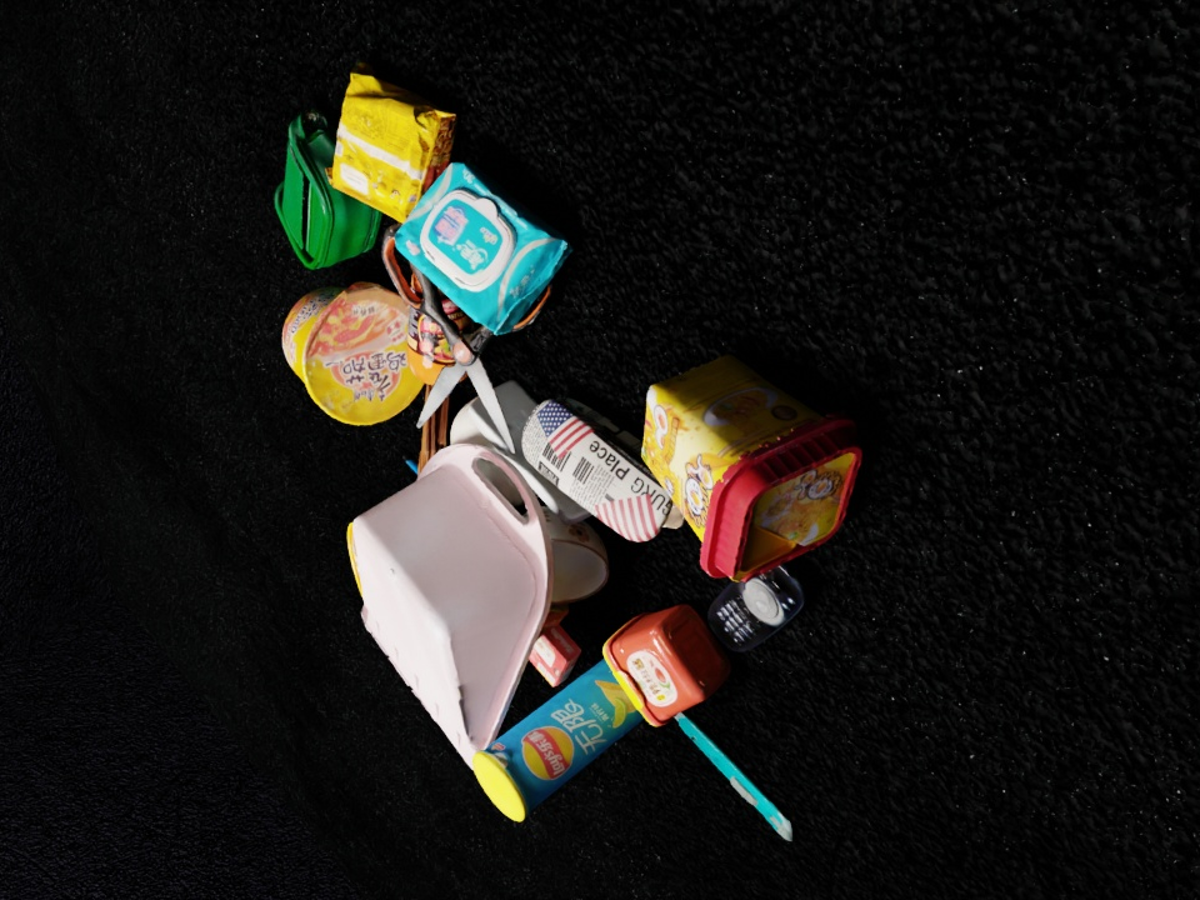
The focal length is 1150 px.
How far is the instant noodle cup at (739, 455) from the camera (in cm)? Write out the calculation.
Edges: (709, 362), (805, 552)
Physical size ≈ 14.6 cm
Size in the image = √((805 - 709)² + (552 - 362)²) = 213 px
Distance = focal length · physical size / size in the image = 1150 · 14.6 / 213 = 78.8 cm
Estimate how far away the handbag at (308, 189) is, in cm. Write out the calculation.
Edges: (289, 123), (364, 253)
Physical size ≈ 14.7 cm
Size in the image = √((364 - 289)² + (253 - 123)²) = 150 px
Distance = focal length · physical size / size in the image = 1150 · 14.7 / 150 = 112.7 cm
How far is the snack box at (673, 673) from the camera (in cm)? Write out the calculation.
Edges: (639, 615), (697, 705)
Physical size ≈ 9.5 cm
Size in the image = √((697 - 639)² + (705 - 615)²) = 107 px
Distance = focal length · physical size / size in the image = 1150 · 9.5 / 107 = 102.1 cm
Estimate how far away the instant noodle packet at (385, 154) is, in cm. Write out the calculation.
Edges: (341, 107), (449, 163)
Physical size ≈ 10.4 cm
Size in the image = √((449 - 341)² + (163 - 107)²) = 122 px
Distance = focal length · physical size / size in the image = 1150 · 10.4 / 122 = 98.0 cm
